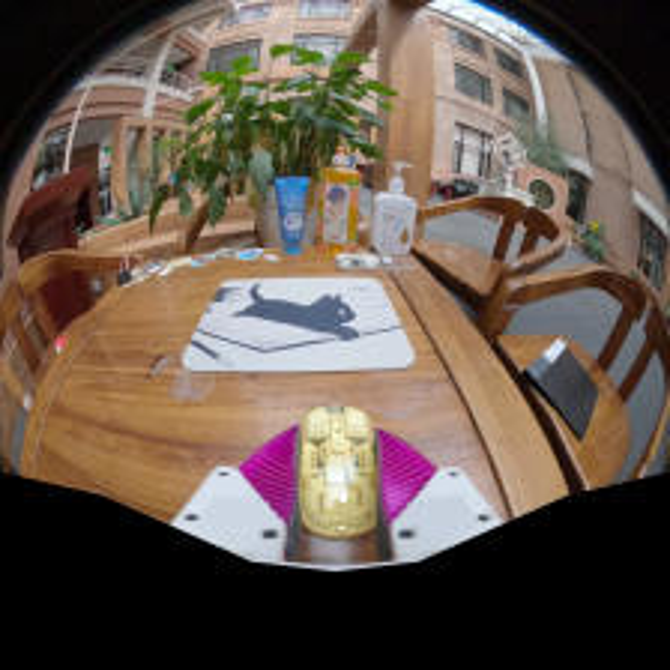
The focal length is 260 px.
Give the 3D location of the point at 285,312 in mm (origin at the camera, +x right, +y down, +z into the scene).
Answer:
(-65, -28, 339)

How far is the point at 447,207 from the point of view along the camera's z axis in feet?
3.726

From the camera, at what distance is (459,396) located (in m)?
0.238

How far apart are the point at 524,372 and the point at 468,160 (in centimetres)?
826.4

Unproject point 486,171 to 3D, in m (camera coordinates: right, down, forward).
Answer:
(4.628, -4.987, 5.825)

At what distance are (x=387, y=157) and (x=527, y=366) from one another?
139.2cm

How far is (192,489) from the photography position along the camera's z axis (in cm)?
15.0

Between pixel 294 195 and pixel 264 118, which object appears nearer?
pixel 294 195

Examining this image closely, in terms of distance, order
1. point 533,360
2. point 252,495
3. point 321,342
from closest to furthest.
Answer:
1. point 252,495
2. point 321,342
3. point 533,360

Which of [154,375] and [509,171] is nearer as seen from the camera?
[154,375]

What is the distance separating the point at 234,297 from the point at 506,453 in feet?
1.284

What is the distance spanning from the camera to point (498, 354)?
0.576 m

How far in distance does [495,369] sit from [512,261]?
2.018 ft

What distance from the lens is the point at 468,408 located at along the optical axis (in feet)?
0.736

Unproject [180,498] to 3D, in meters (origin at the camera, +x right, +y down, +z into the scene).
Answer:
(-0.117, 0.124, 0.141)

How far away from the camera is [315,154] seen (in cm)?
78.5

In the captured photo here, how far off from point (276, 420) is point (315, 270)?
0.988ft

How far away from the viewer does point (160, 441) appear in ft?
0.581

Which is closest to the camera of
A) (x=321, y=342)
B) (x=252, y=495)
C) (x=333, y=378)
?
(x=252, y=495)

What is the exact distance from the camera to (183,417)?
0.202 meters

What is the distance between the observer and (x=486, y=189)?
177.84 inches

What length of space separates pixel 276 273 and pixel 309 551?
40.7cm

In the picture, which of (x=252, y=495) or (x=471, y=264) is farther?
(x=471, y=264)
